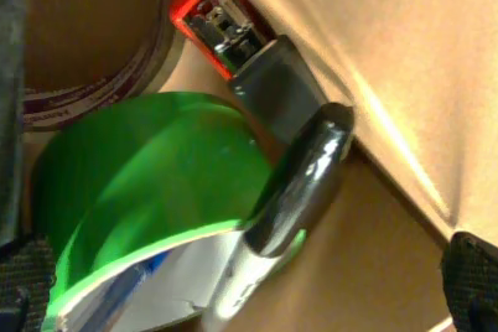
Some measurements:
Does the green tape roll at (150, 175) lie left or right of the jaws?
left

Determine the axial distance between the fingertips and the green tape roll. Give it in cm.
2 centimeters

